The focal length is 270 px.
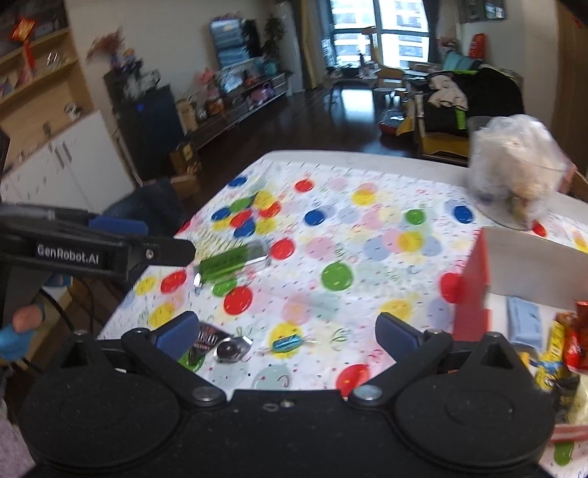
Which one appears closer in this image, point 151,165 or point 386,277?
point 386,277

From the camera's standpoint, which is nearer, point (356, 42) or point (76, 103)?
point (76, 103)

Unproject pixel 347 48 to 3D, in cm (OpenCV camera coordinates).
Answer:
(101.3, -351.4, 372.7)

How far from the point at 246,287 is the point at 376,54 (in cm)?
469.9

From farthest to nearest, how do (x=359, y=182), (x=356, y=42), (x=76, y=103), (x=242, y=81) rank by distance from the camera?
1. (x=356, y=42)
2. (x=242, y=81)
3. (x=76, y=103)
4. (x=359, y=182)

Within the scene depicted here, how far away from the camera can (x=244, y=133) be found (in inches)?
117.51

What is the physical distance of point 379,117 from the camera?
2837 millimetres

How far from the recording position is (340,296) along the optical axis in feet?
1.171

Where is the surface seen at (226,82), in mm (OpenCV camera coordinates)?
(-806, -2180, 2995)

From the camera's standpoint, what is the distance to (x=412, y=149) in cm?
213.6

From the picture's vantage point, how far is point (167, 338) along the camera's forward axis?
0.091 metres

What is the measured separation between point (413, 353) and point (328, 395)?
0.113ft

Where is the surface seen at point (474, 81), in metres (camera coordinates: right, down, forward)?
(1.269, -1.161, 1.274)

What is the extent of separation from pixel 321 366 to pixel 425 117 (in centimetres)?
188.6

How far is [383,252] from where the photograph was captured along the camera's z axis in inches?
15.76

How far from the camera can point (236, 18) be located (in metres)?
2.774

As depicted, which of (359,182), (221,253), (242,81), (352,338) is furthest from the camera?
(242,81)

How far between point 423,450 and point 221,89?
3.615 metres

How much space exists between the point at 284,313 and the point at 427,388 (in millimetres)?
305

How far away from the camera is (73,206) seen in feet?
4.705

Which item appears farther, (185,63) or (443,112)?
(185,63)

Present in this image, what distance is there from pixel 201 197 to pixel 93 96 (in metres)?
2.023

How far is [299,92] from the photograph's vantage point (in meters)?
4.163
